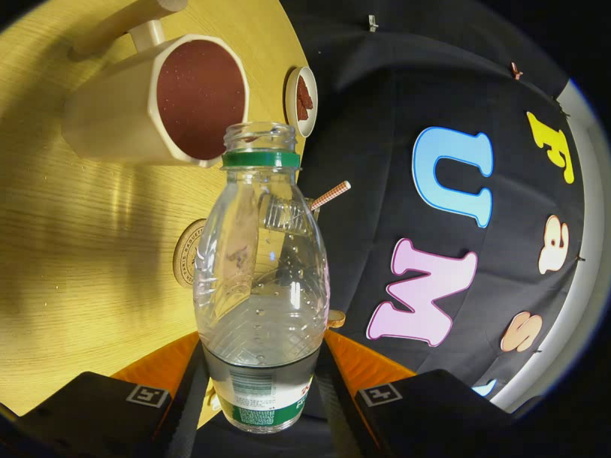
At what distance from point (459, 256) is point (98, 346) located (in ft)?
2.629

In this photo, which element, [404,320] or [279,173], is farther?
[404,320]

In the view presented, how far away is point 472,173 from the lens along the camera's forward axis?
60.5 cm

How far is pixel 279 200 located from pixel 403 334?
75.3 cm

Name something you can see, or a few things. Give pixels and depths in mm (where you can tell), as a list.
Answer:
- bottle [262, 281]: 90 mm
- striped straw [331, 194]: 358 mm
- small dish [301, 100]
- coaster [189, 253]
- wooden table [25, 251]
- cup [161, 104]

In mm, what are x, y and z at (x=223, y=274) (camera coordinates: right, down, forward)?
(-31, 20, 89)

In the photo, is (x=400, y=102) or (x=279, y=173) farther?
(x=400, y=102)

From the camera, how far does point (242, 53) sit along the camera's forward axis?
0.854 ft

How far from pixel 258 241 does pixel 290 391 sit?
92 mm

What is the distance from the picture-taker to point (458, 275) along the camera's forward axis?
62.1 centimetres

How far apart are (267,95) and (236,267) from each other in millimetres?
403

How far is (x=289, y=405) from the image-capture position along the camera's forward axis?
10.3 cm

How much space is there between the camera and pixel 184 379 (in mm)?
76

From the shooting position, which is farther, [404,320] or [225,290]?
[404,320]

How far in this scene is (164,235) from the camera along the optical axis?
21.5 cm

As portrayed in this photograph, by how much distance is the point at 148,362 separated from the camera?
0.269ft

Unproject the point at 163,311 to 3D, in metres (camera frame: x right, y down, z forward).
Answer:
(-0.150, 0.105, 0.220)

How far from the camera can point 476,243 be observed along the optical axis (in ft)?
1.999
